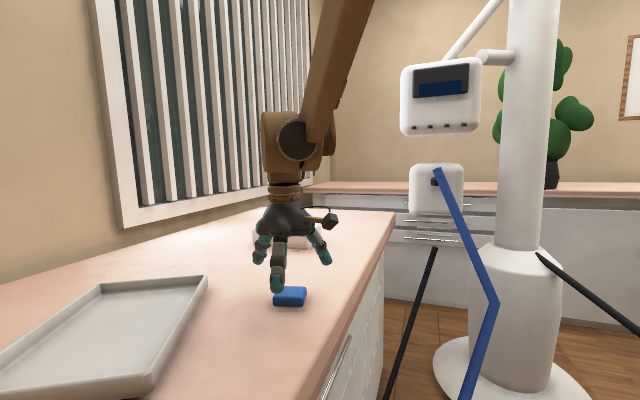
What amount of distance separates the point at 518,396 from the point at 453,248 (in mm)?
971

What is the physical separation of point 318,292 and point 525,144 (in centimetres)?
109.2

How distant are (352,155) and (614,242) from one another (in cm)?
210.1

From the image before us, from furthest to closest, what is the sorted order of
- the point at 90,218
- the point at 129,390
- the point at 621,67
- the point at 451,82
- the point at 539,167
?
the point at 621,67, the point at 539,167, the point at 451,82, the point at 90,218, the point at 129,390

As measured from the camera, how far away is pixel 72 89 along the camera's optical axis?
2.776ft

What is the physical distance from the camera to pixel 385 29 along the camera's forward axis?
9.034 ft

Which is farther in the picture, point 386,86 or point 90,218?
point 386,86

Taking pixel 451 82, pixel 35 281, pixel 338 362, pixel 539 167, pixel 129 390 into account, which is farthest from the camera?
pixel 539 167

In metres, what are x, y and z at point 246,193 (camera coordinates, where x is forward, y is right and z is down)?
(1.620, -0.426, -0.038)

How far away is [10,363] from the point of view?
1.245 feet

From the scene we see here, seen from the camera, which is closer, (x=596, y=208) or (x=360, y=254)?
(x=360, y=254)

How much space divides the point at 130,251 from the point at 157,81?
641 mm

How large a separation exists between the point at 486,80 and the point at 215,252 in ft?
9.062

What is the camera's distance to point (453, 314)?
2.001m

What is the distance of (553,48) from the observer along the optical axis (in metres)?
1.085

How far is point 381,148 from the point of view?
2927mm

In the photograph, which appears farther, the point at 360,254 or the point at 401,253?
the point at 401,253

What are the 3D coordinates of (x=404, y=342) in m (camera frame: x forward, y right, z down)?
(1.175, 0.355, 0.599)

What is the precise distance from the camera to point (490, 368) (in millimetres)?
1259

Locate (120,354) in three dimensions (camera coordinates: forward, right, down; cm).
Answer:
(39.6, -28.3, 21.9)

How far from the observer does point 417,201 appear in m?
1.215

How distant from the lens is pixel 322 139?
359mm

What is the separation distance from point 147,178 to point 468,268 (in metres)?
2.043
